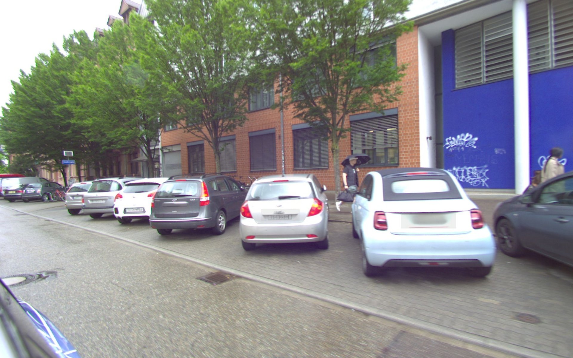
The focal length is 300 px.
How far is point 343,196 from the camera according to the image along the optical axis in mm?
9066

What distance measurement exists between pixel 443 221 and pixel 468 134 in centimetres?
1052

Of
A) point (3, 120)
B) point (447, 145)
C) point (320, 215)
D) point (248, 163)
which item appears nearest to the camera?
point (320, 215)

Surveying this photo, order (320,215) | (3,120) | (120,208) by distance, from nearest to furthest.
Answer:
(320,215) < (120,208) < (3,120)

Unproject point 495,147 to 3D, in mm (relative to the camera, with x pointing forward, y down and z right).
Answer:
(11662, -1163, 8346)

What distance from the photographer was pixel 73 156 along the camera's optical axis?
997 inches

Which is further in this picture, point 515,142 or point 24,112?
point 24,112

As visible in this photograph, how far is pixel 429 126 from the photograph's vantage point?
44.9 ft

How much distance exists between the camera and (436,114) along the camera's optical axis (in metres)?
14.8

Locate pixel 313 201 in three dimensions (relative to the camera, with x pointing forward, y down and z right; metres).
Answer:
(5.42, 0.42, 0.58)

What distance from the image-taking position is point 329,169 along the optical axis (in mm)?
15415

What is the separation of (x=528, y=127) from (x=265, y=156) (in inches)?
498

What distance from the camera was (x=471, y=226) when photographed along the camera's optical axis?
3.77 m

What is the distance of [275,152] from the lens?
17959 mm

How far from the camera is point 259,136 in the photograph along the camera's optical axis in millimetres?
18611

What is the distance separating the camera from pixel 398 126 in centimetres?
1315

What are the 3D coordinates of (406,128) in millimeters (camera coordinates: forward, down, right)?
(12857, -2083, 5375)

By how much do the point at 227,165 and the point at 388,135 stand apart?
448 inches

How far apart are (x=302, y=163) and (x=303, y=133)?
1.61 metres

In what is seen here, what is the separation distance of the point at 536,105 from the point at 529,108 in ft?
1.47

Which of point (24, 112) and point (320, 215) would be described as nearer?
point (320, 215)

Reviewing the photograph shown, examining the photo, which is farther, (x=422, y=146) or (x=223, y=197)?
(x=422, y=146)

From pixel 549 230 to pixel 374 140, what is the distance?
33.6 feet
